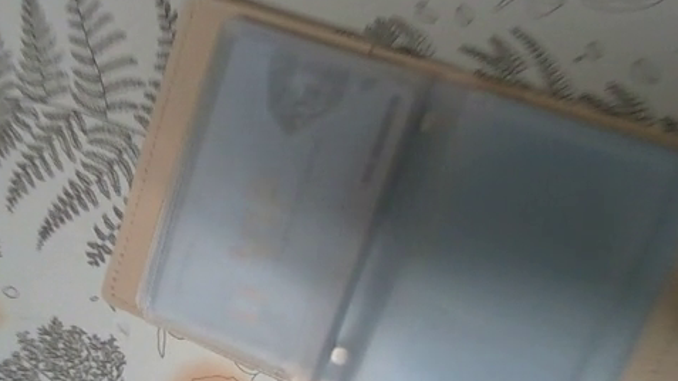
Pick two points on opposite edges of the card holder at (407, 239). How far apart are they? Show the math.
Real size ≈ 15.5 cm
Edges: (140, 167), (662, 330)
Apparent size = √((662 - 140)² + (330 - 167)²) = 547 px
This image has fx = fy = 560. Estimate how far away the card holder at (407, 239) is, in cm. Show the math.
Distance = focal length × real size / apparent size = 560 × 15.5 / 547 = 15.9 cm
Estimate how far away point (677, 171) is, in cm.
14.0
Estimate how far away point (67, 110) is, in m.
0.19
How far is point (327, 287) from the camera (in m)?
0.16
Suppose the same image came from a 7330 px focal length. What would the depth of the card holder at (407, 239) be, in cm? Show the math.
Distance = focal length × real size / apparent size = 7330 × 15.5 / 547 = 207.7 cm
